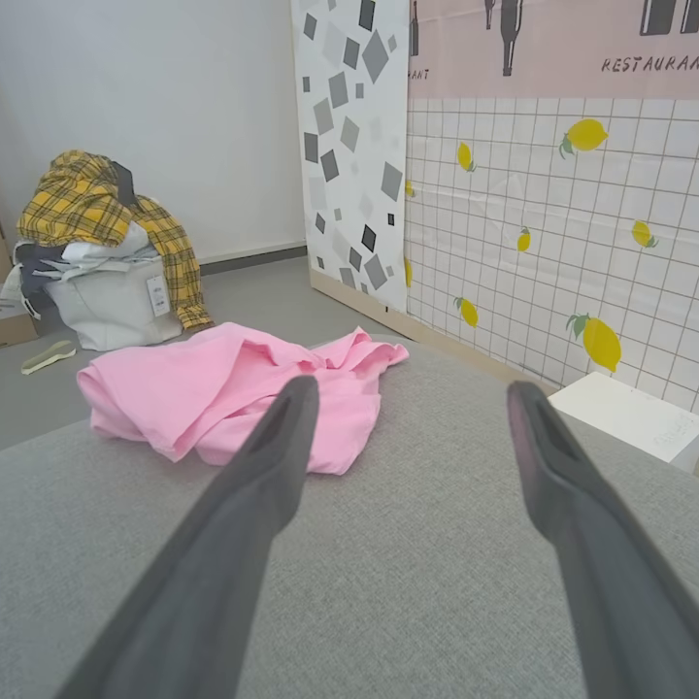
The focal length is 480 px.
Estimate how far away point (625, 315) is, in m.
0.842
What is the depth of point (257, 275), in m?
1.918
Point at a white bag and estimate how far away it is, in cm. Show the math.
Location: (116, 312)
Endpoints: (65, 323), (167, 296)
Span in the image = √((167 - 65)² + (323 - 296)²) = 106 px
Actual span ≈ 29.6 cm
Distance = focal length · actual span / span in the image = 480 · 29.6 / 106 = 134.0 cm
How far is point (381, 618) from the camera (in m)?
0.240
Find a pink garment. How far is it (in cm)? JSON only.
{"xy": [182, 396], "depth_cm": 33.5}
